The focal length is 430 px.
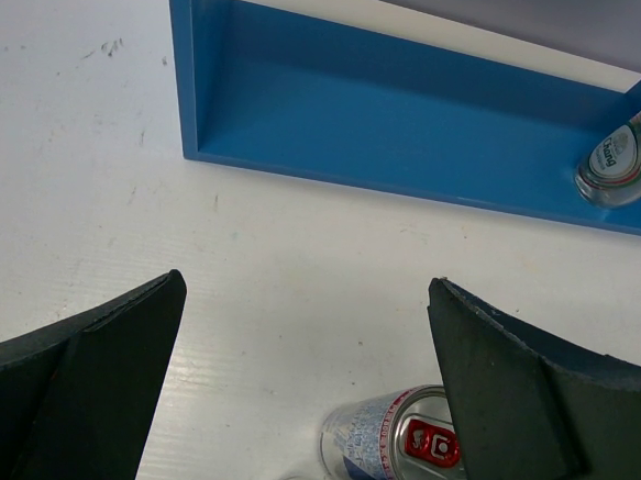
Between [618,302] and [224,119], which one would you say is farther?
[618,302]

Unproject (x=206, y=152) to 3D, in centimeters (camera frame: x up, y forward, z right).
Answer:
(7.3, 35.6, -9.5)

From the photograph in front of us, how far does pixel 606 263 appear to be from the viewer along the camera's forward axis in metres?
0.420

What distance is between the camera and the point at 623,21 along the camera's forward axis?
51.2 centimetres

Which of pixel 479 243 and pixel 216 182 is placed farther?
pixel 479 243

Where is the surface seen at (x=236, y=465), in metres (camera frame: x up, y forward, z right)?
(-0.146, 0.278, -0.054)

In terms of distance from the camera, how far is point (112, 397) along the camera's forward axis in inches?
3.98

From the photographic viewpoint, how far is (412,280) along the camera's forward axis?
0.363 m

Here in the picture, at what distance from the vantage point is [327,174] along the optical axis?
0.377 m

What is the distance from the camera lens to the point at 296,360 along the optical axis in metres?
0.314

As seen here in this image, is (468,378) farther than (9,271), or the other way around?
(9,271)

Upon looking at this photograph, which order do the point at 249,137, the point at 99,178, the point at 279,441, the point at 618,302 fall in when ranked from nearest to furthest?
the point at 279,441 → the point at 99,178 → the point at 249,137 → the point at 618,302

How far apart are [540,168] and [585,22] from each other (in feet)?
0.755

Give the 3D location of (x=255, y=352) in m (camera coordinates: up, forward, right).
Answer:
(-0.080, 0.310, -0.047)

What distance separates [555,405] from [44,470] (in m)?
0.090

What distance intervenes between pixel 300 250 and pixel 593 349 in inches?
10.70

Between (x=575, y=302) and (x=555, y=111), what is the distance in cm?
22.6

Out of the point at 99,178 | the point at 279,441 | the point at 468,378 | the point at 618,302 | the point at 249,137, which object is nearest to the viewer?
the point at 468,378

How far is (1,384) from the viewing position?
6.6 centimetres

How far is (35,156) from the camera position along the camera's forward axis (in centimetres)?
33.2

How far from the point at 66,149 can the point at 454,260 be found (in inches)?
13.25

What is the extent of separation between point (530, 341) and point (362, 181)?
0.303 m

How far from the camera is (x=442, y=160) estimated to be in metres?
0.413
